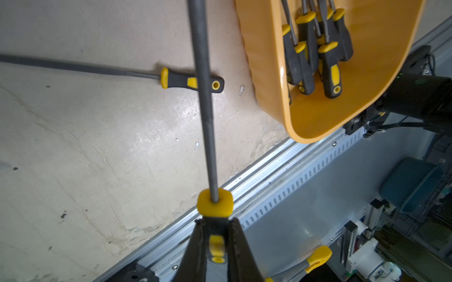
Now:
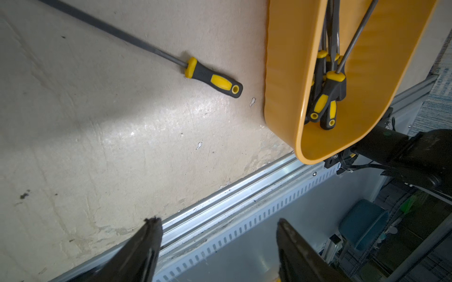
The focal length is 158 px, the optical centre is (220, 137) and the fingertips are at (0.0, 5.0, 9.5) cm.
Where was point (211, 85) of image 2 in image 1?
[190, 88]
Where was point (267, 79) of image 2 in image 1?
[250, 63]
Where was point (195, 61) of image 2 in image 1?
[167, 70]
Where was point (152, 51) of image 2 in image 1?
[123, 74]
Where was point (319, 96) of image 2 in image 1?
[318, 64]
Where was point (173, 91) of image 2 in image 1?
[156, 103]
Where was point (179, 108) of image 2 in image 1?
[167, 117]
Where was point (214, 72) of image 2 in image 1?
[189, 75]
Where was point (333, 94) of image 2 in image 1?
[332, 58]
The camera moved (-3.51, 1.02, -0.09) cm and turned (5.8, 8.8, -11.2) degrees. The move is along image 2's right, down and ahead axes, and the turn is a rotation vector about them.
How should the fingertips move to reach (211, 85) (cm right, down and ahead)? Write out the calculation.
Match in image 1: (190, 88)
Lens distortion: small
With the camera's turn undone = (190, 88) rotated by (-5.8, -8.8, 11.2) degrees = (174, 96)
Disparity in x = 174 − 211 = -37 px
Pixels from centre = 174 − 220 = -46 px
Depth = (focal length × move right − pixels from centre × move ahead) ÷ disparity = (158 × (-3.51) − (-46) × (-0.09)) ÷ (-37) = (-554.58 − 4.14) ÷ (-37) = -558.72 ÷ (-37) = 15.1 cm
Right of the camera ≈ -0.8 cm
Down from the camera ≈ -4.6 cm
From the fingertips = (right, down, depth) − fingertips = (-0.8, -4.6, 15.1) − (0.0, 5.0, 9.5) = (-0.8, -9.6, 5.6) cm
Would the fingertips close on that exact spot? no
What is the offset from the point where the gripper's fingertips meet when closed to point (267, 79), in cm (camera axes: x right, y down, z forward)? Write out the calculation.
Match in image 1: (250, 63)
Lens distortion: small
With the camera's turn undone = (250, 63) rotated by (-5.8, -8.8, 11.2) degrees = (236, 87)
Disparity in x = 236 − 267 = -31 px
Pixels from centre = 236 − 220 = 16 px
Depth = (focal length × move right − pixels from centre × move ahead) ÷ disparity = (158 × (-3.51) − 16 × (-0.09)) ÷ (-31) = (-554.58 − (-1.44)) ÷ (-31) = -553.14 ÷ (-31) = 17.8 cm
Right of the camera ≈ 5.4 cm
Down from the camera ≈ -6.2 cm
From the fingertips = (right, down, depth) − fingertips = (5.4, -6.2, 17.8) − (0.0, 5.0, 9.5) = (5.4, -11.2, 8.3) cm
Would the fingertips close on that exact spot? no
